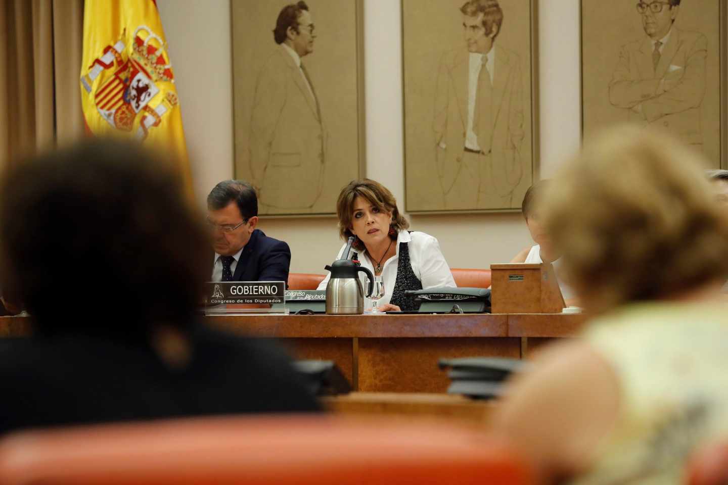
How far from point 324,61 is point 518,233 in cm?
161

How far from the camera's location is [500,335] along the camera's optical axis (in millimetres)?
5707

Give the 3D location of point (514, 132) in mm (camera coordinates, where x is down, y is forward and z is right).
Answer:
(-652, 9953, 895)

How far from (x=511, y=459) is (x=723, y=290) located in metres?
4.87

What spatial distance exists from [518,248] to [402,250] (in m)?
1.88

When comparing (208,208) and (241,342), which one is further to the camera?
(208,208)

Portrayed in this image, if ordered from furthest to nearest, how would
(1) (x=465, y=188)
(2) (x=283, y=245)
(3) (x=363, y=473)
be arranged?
(1) (x=465, y=188), (2) (x=283, y=245), (3) (x=363, y=473)

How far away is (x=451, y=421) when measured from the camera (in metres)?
3.18

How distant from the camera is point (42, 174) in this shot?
192 centimetres

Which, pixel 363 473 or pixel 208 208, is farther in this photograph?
pixel 208 208

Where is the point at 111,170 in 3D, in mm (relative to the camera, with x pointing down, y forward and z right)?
(-84, 1937, -291)

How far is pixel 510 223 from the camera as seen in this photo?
1009 cm

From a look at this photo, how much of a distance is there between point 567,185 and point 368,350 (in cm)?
387

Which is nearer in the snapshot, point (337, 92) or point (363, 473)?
point (363, 473)

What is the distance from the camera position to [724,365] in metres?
1.98

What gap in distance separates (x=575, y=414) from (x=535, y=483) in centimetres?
9

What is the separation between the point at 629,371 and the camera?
1893 millimetres

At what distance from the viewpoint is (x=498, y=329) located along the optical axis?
18.7ft

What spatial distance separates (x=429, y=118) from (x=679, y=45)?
156 centimetres

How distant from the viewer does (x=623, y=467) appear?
189 centimetres

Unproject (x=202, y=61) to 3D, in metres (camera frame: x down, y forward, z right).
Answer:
(-1.17, 10.84, -1.04)

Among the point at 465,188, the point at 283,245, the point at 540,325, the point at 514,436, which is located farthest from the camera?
the point at 465,188

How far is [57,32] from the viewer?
10461 mm
